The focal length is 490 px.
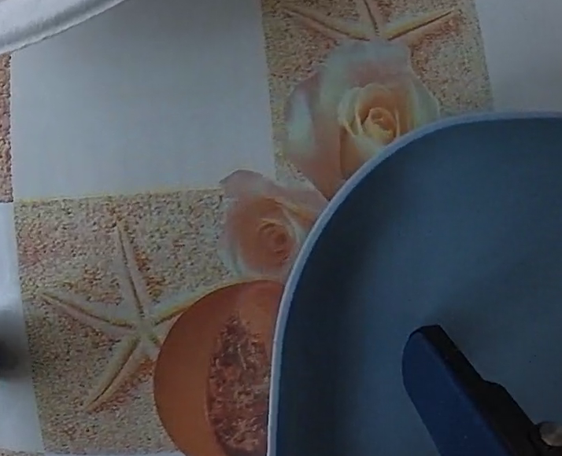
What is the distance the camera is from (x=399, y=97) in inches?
4.57

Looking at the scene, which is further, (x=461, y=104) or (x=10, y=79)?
(x=461, y=104)

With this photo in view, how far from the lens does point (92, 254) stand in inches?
4.11

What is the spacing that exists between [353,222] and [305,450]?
0.058 meters

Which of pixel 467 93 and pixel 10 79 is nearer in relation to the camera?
pixel 10 79

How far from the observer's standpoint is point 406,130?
0.383ft

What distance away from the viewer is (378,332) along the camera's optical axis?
11.8cm

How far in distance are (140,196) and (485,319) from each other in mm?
96

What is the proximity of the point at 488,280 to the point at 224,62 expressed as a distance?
8.9cm

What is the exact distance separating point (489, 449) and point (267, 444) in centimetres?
6.0

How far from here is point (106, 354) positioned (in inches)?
4.18

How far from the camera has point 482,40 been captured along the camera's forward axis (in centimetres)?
12.0

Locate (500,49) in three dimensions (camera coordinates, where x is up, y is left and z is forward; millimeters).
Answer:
(48, -64, 121)

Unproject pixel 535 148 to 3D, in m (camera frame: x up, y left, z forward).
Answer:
(0.020, -0.072, 0.121)

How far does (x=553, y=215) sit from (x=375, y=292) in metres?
0.060

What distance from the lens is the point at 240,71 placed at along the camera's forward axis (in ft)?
0.357

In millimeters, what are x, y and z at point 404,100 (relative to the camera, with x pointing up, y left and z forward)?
(31, -32, 116)

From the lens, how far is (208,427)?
0.367ft

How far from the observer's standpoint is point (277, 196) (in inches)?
4.40

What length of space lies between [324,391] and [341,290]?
0.026m
